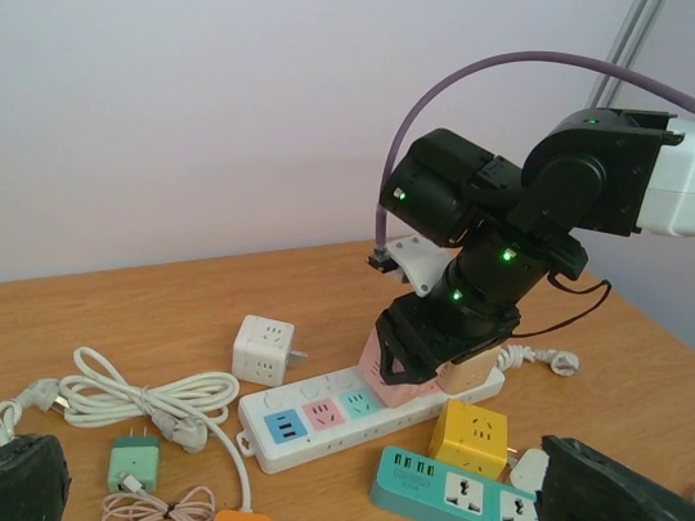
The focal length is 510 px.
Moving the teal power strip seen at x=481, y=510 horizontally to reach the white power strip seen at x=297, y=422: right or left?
left

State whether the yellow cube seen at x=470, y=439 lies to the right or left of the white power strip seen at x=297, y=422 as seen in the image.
right

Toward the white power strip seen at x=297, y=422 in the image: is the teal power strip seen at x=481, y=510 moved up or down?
up

